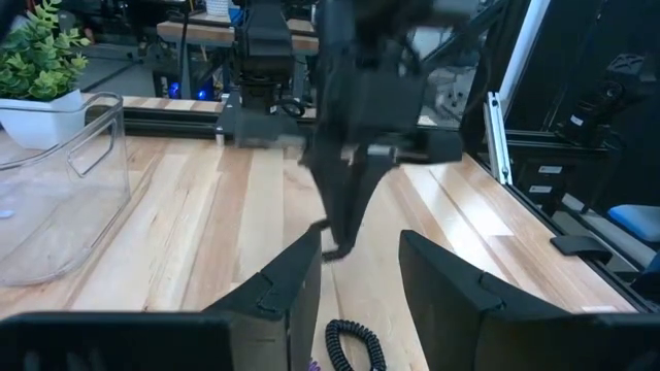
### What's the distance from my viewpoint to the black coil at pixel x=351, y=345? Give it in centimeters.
24.0 centimetres.

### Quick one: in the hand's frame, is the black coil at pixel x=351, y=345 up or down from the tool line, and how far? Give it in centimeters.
Down: 13.3 centimetres.

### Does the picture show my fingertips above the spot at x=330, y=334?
Yes.

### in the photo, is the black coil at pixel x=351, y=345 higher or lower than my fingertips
Lower.

